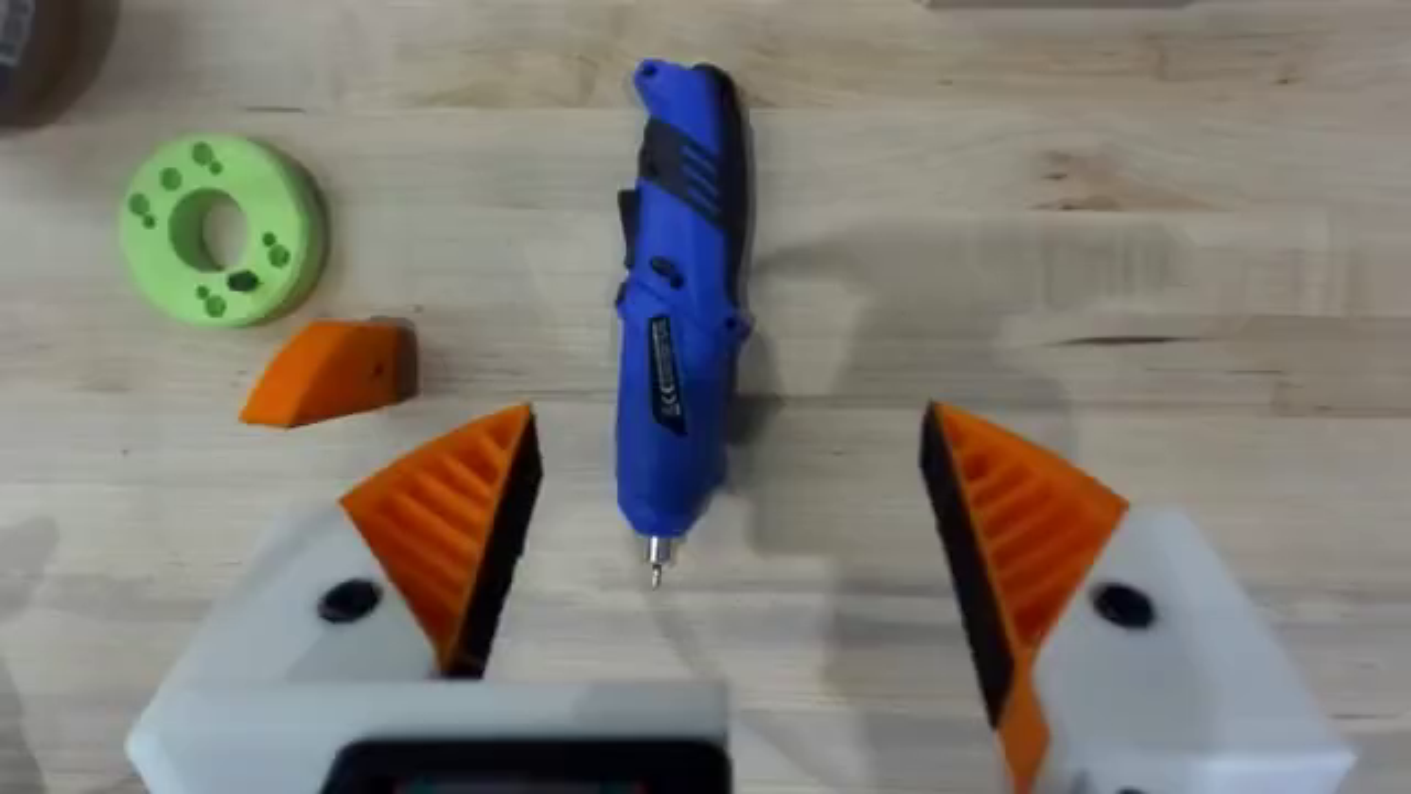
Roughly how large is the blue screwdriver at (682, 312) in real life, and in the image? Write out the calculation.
Physical span ≈ 20.0 cm
Endpoints: (679, 539), (687, 65)
Span in pixels = sqrt((687 - 679)^2 + (539 - 65)^2) = 474 px
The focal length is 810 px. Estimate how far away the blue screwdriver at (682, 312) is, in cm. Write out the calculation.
Distance from the camera = focal length * physical span / span in pixels = 810 * 20.0 / 474 = 34.2 cm
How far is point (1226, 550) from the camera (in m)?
0.369
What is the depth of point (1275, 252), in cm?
35.8
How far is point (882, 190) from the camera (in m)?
0.367
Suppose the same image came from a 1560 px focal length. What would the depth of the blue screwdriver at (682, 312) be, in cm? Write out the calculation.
Distance from the camera = focal length * physical span / span in pixels = 1560 * 20.0 / 474 = 65.8 cm
